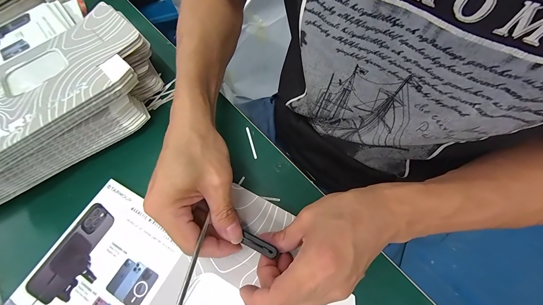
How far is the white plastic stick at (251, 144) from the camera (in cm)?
28.1
